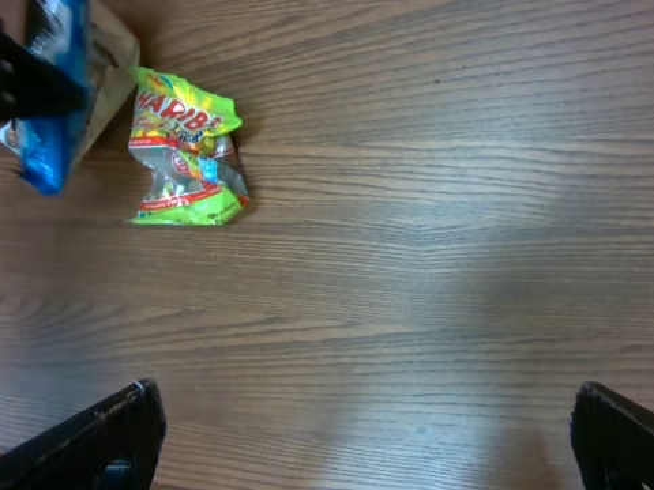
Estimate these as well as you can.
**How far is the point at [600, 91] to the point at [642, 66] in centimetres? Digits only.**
3.4

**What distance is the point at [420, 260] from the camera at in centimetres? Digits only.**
38.5

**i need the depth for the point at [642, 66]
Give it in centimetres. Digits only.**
31.8

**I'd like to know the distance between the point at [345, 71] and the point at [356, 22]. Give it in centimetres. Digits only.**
4.4

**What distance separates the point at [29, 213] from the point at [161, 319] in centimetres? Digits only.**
21.0

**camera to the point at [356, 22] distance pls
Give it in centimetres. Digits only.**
39.2

